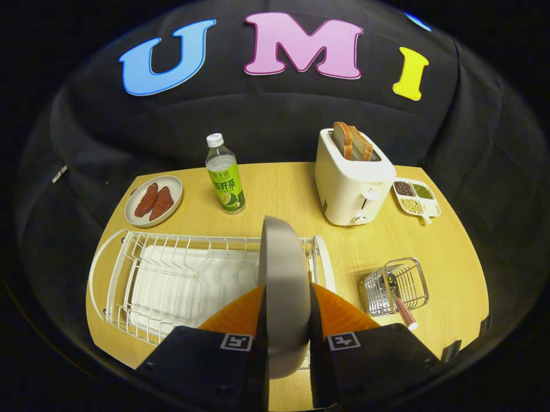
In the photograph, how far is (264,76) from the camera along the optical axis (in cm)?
39.1

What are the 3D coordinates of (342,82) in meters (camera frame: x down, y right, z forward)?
(-0.431, 0.190, 0.414)

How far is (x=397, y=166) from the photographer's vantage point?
1.946 ft

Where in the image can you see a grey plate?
[283, 274]

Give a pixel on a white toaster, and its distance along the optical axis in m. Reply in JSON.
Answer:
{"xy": [353, 177], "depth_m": 0.287}

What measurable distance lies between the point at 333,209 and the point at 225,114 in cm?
42.5

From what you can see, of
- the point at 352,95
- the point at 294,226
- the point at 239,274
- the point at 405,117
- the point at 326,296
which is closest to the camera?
the point at 326,296

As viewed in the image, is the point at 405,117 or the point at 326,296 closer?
the point at 326,296

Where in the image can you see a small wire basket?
(397, 286)

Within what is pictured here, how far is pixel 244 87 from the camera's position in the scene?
413 mm

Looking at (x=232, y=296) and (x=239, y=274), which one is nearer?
(x=232, y=296)

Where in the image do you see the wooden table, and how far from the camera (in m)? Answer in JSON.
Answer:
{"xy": [285, 189], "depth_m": 0.488}

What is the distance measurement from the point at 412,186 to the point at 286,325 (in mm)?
583

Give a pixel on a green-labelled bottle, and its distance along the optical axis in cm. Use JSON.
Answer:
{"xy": [225, 174], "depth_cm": 33.3}

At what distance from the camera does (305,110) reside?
496mm

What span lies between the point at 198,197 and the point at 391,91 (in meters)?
0.731

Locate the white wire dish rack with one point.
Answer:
(171, 274)

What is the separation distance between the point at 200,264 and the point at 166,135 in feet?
1.528

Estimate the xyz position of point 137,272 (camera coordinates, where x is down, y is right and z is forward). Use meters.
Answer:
(0.159, -0.308, 0.304)

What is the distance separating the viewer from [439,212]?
39.2 cm

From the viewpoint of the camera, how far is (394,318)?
23.1 centimetres

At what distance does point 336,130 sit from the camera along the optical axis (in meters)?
0.343

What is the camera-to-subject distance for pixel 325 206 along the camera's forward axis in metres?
0.401
